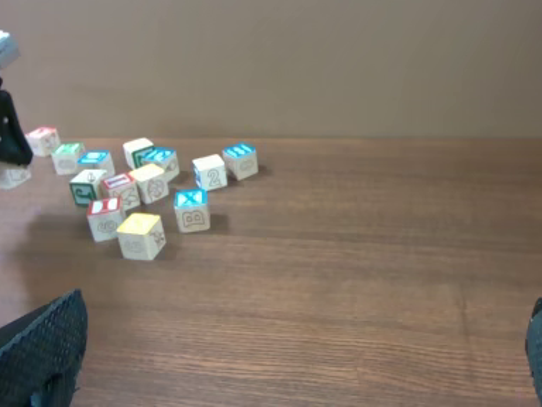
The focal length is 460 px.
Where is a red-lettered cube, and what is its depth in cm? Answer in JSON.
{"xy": [106, 215], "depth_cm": 43.2}
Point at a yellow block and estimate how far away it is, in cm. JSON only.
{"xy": [140, 222], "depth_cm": 41.0}
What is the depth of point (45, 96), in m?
0.662
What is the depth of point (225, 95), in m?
0.626
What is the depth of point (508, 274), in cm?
36.6
